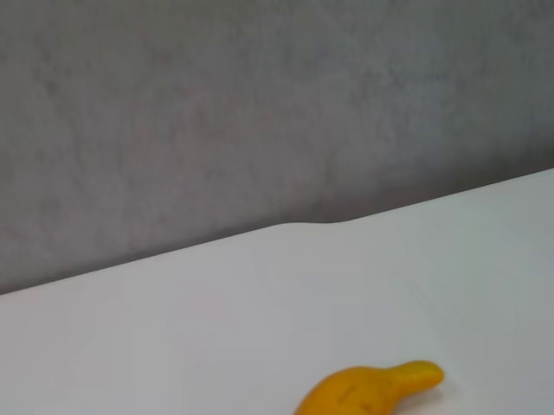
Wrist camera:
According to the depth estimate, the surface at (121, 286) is 38.0 centimetres from the camera.
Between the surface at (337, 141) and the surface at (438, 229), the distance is 10.8 centimetres.
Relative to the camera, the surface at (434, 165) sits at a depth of 45.9 centimetres.
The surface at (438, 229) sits 38.0 centimetres from the camera.
